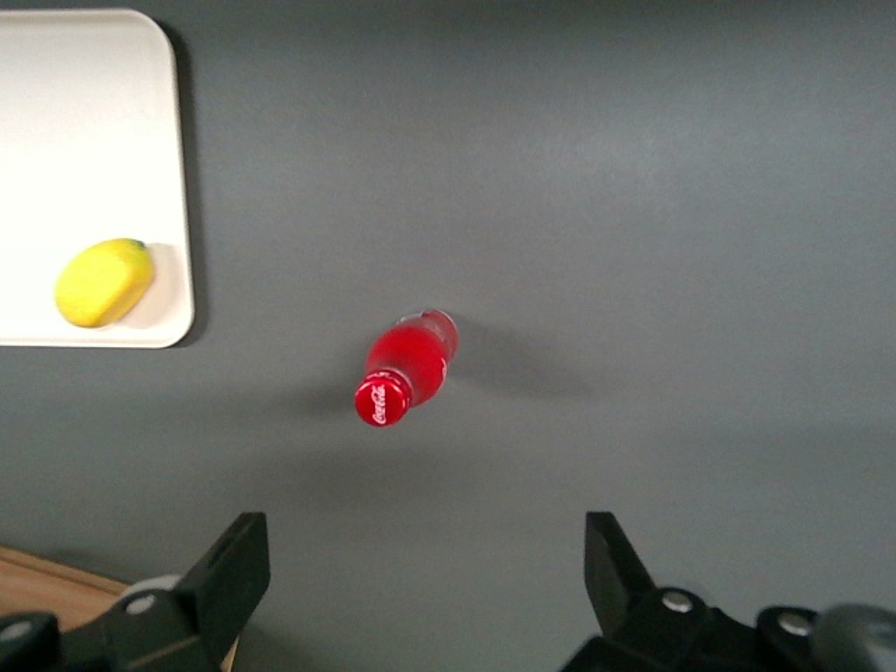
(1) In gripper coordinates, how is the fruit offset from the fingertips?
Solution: 25.8 cm to the left, 6.8 cm up, 26.8 cm forward.
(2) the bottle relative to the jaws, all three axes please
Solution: 1.8 cm to the left, 1.7 cm up, 15.1 cm forward.
